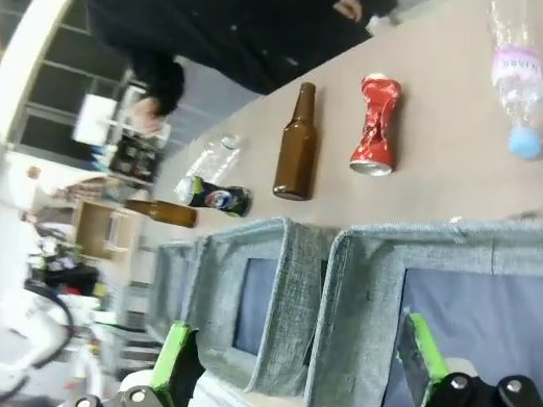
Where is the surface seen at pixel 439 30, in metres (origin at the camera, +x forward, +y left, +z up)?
(0.425, -0.215, 0.229)

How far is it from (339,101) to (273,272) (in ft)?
0.957

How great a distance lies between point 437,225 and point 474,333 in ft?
0.384

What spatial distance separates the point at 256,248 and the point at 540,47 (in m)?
0.518

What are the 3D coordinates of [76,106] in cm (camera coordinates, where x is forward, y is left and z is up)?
(484.3, 279.8, 141.8)

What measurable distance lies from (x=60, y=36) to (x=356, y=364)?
5.562m

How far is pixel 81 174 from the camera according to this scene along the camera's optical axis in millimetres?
5059

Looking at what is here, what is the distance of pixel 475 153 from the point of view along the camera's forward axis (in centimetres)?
35.1

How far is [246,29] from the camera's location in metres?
0.878

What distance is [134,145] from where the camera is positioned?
5291 millimetres

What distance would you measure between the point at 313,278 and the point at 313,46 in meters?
0.715

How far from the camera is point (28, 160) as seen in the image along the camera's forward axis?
467.2 cm

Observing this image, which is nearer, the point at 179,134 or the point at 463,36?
the point at 463,36

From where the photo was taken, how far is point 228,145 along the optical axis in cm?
78.7

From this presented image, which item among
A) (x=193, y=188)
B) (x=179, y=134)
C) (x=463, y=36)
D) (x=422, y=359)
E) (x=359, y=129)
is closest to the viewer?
(x=422, y=359)

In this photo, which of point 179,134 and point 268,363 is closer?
point 268,363

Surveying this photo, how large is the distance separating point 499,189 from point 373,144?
0.158 meters

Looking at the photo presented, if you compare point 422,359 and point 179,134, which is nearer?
point 422,359

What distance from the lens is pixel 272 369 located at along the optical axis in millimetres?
391

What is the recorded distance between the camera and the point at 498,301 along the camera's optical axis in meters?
0.286

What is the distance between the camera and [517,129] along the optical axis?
0.283 meters

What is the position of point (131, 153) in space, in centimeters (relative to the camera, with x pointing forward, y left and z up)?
(524.7, 203.3, 74.3)

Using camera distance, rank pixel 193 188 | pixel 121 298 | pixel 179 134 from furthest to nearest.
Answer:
1. pixel 179 134
2. pixel 121 298
3. pixel 193 188
